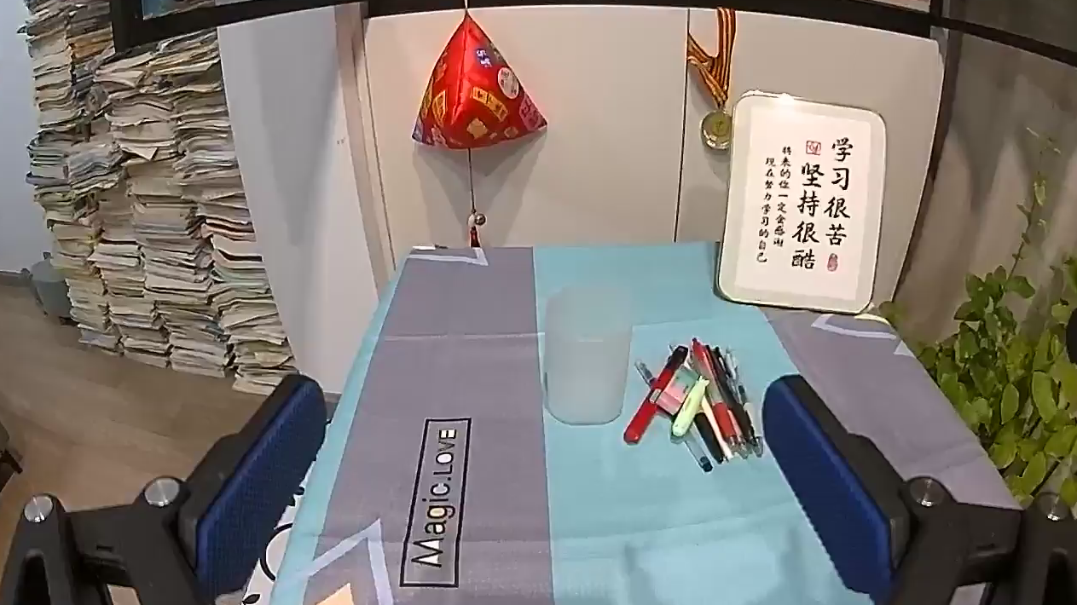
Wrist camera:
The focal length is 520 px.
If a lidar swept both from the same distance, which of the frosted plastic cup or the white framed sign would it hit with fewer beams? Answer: The frosted plastic cup
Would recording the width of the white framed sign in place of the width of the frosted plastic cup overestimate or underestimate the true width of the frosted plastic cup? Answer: Overestimate
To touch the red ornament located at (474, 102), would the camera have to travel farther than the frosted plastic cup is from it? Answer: Yes
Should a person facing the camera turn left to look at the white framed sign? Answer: Yes
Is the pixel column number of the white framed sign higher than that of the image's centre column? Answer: Yes
